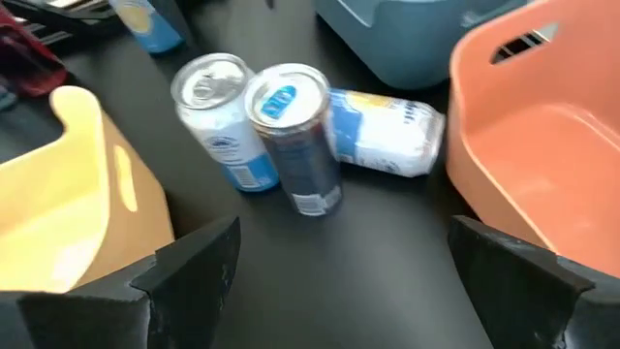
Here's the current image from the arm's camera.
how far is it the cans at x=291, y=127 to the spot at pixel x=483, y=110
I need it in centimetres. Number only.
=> 18.4
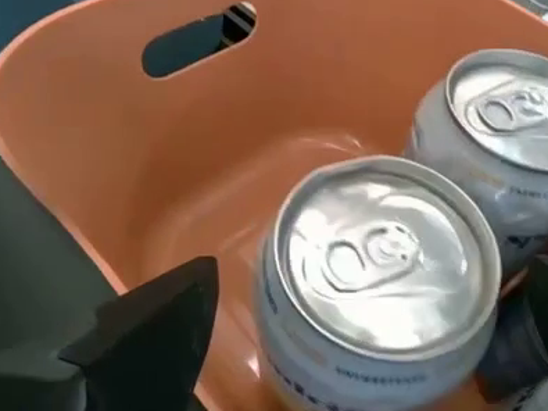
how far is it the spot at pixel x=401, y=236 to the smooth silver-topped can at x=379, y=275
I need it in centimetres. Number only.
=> 1.2
